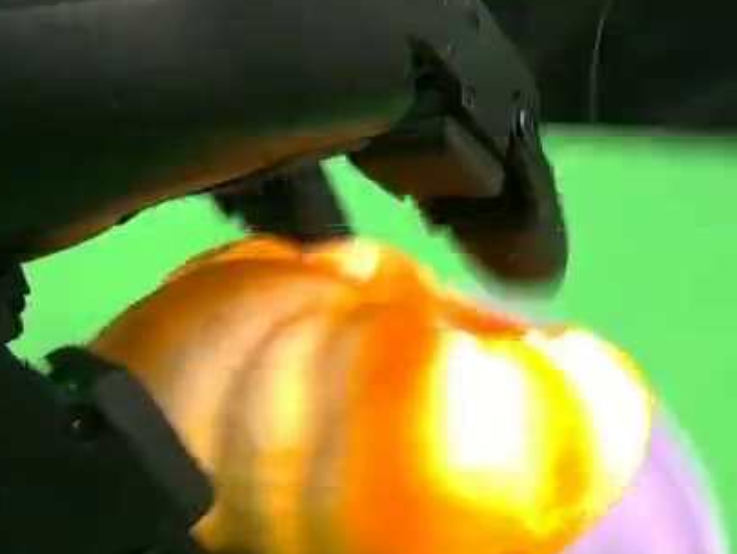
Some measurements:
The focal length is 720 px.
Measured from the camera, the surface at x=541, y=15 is seventy-six centimetres away.
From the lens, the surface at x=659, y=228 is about thirty-six centimetres away.
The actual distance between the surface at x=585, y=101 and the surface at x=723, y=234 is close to forty-seven centimetres.
